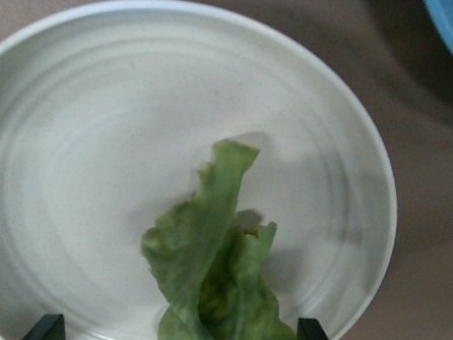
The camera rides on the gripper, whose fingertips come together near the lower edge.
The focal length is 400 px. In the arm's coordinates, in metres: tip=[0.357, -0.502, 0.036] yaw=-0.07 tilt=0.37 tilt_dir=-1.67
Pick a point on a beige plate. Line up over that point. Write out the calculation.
Beige plate: pixel (30, 163)
Going straight down, the gripper lands at: (181, 336)
Error right in the image ~ -0.066 m
Error up in the image ~ 0.063 m
Image right, in the arm's axes = (cos(yaw), sin(yaw)) = (cos(-0.07), sin(-0.07)) = (0.998, -0.070)
Image up, in the arm's axes = (-sin(yaw), cos(yaw)) = (0.070, 0.998)
Move = error right * image right + error up * image up = -0.066 * (0.998, -0.070) + 0.063 * (0.070, 0.998) = (-0.061, 0.067) m
New position = tip + move = (0.357, -0.502) + (-0.061, 0.067) = (0.296, -0.435) m
Length of the move = sqrt((-0.061)**2 + 0.067**2) = 0.091 m
Lined up before the move (within 0.02 m)? 0.091 >= 0.02, so no
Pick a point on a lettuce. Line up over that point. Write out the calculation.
Lettuce: pixel (218, 290)
Going straight down, the gripper lands at: (181, 336)
Error right in the image ~ 0.016 m
Error up in the image ~ 0.016 m
Image right, in the arm's axes = (cos(yaw), sin(yaw)) = (cos(-0.07), sin(-0.07)) = (0.998, -0.070)
Image up, in the arm's axes = (-sin(yaw), cos(yaw)) = (0.070, 0.998)
Move = error right * image right + error up * image up = 0.016 * (0.998, -0.070) + 0.016 * (0.070, 0.998) = (0.017, 0.015) m
New position = tip + move = (0.357, -0.502) + (0.017, 0.015) = (0.374, -0.487) m
Length of the move = sqrt(0.017**2 + 0.015**2) = 0.023 m
Lined up before the move (within 0.02 m)? 0.023 >= 0.02, so no
